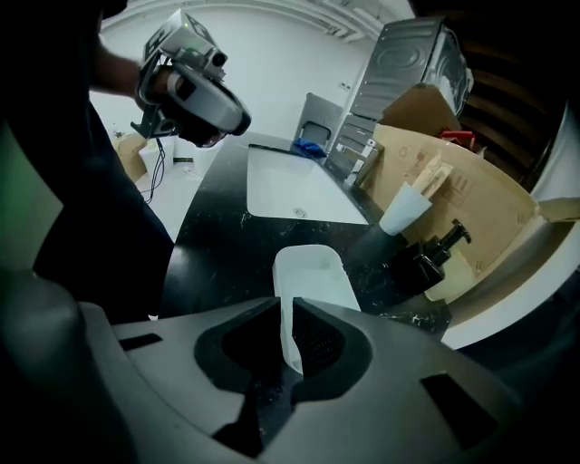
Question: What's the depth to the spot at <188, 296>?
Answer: Depth: 105 millimetres.

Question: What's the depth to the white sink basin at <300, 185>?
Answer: Depth: 348 millimetres.

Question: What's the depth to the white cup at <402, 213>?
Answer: Depth: 252 millimetres.

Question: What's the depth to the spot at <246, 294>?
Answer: Depth: 125 millimetres.

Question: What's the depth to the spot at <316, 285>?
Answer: Depth: 154 millimetres.

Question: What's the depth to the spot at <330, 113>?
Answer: Depth: 1736 millimetres.

